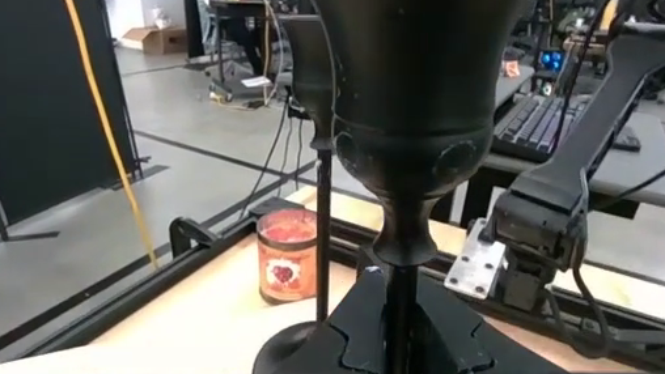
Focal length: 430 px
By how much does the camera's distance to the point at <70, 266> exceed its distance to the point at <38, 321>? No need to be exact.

0.3m.

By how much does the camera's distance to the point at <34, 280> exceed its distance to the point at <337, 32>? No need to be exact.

1.7m.

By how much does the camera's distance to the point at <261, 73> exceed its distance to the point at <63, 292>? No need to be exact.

2.9m.

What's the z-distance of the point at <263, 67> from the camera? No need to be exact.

4.5m.

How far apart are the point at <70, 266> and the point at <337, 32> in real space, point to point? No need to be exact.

2.2m.

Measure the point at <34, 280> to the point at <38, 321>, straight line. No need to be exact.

0.3m.

